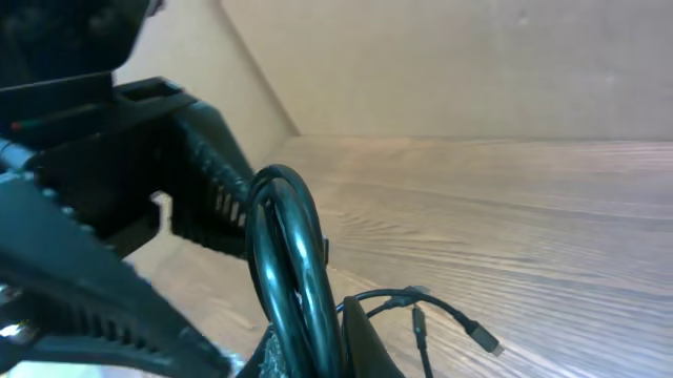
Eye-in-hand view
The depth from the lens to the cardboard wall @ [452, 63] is 628 millimeters.
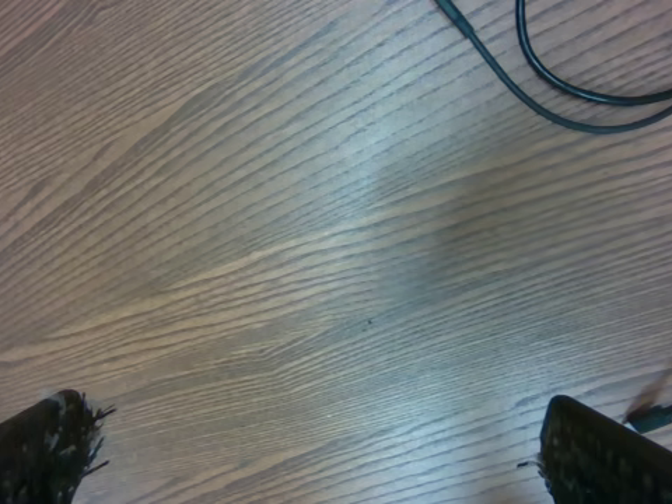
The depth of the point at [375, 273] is 323 millimeters.
